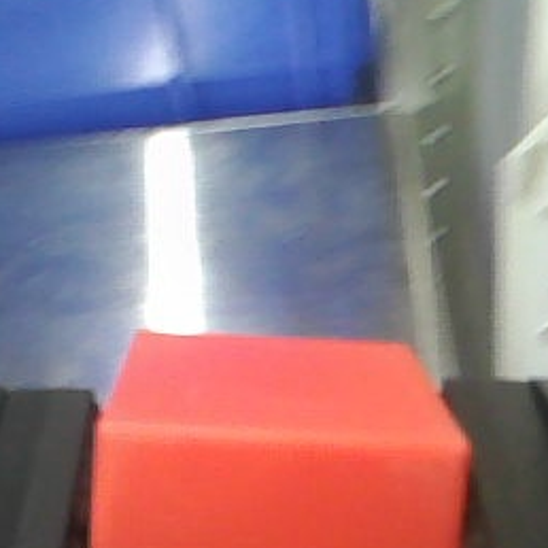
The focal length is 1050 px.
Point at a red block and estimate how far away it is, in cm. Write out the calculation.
Pixel: (277, 502)
Opposite edges: (92, 523), (459, 533)
Apparent size = sqrt((459 - 92)**2 + (533 - 523)**2) = 367 px
Actual size ~ 3.4 cm
Distance = focal length * actual size / apparent size = 1050 * 3.4 / 367 = 9.7 cm
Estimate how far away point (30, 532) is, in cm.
9.2
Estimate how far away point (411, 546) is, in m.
0.094
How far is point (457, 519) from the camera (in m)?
0.099
